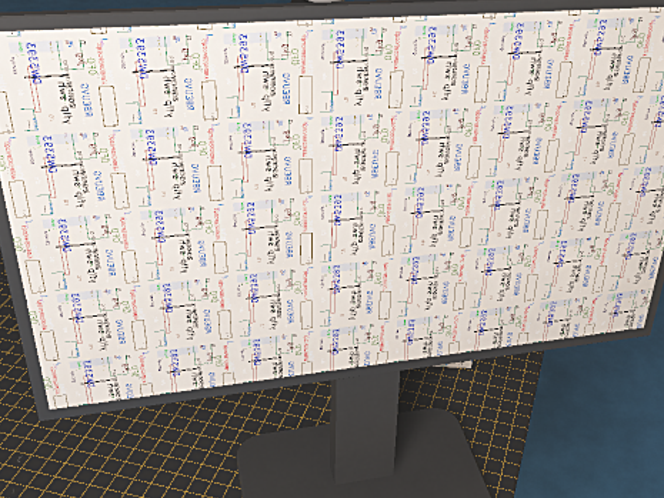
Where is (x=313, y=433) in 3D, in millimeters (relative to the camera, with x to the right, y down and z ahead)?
(-17, 178, 928)

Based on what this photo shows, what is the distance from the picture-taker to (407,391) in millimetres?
989

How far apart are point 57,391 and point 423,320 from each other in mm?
283

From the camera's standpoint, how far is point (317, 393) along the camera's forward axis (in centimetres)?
98.8

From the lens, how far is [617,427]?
7.013ft

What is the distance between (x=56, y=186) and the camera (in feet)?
2.10

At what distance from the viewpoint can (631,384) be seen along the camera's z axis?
2256mm

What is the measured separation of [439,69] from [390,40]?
0.136ft

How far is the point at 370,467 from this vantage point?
870 millimetres

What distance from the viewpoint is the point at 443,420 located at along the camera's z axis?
94.0 centimetres

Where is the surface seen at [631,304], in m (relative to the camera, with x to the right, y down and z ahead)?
(0.261, 0.049, 0.807)

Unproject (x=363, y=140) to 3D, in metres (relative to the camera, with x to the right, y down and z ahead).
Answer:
(0.022, -0.076, 0.664)

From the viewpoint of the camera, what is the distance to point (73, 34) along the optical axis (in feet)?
1.92

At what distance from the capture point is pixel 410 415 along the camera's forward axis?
0.95 metres
